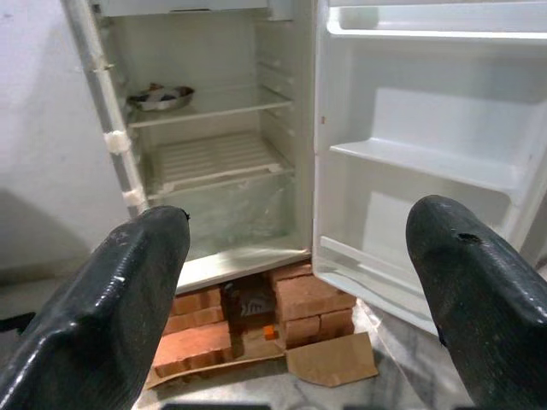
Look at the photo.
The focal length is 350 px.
farther target (the metal bowl at <160, 96>, point <335, 328>): point <335, 328>
closer to camera (point <105, 292> vs point <508, 203>): point <105, 292>
the metal bowl at <160, 96> → point <508, 203> length: 28.4 inches
point <410, 149> depth (from camera): 23.8 inches
